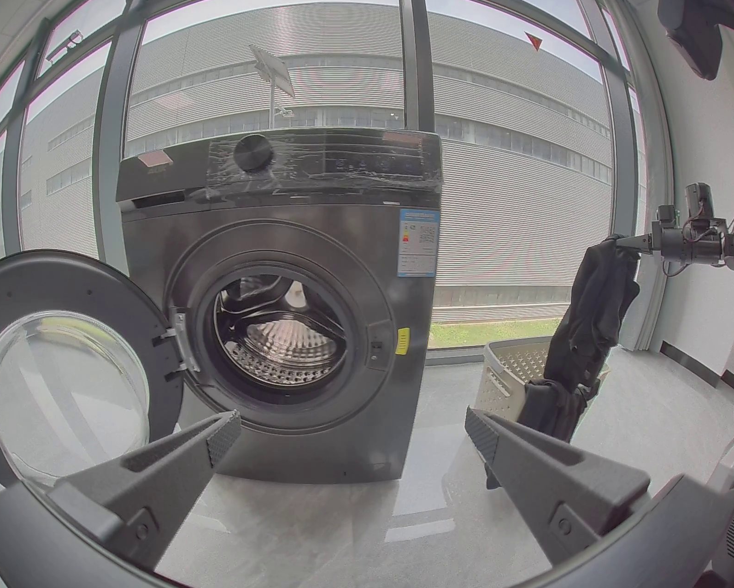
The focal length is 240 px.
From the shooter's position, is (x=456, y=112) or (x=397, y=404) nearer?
(x=397, y=404)

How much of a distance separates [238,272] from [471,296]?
112.2 centimetres

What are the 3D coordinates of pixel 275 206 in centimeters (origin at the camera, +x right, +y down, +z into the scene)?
(-13.9, -13.5, 34.0)

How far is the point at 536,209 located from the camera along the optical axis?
108.6 cm

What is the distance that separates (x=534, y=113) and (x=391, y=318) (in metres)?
1.40

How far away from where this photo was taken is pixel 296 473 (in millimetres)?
533

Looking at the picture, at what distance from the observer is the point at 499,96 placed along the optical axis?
2.904 ft

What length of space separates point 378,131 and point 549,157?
50.41 inches

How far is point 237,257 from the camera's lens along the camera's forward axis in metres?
0.37

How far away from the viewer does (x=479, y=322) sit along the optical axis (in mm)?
1249

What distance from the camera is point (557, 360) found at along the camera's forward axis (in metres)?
0.48

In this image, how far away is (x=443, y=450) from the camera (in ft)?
2.30

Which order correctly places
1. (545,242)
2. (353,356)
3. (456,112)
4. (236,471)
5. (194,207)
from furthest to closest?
(545,242), (456,112), (236,471), (353,356), (194,207)

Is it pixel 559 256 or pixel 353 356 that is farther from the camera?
pixel 559 256

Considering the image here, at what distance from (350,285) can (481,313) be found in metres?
1.06

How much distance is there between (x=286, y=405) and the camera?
0.47m

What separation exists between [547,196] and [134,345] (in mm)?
1696

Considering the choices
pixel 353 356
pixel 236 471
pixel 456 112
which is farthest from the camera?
pixel 456 112

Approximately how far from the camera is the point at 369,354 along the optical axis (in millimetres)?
447

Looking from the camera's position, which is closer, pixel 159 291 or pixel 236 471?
pixel 159 291

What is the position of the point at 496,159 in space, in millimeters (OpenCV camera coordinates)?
(634, -644, 995)

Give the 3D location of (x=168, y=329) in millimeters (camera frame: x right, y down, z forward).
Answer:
(-367, 67, 356)

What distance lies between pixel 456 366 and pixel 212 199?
4.095 ft
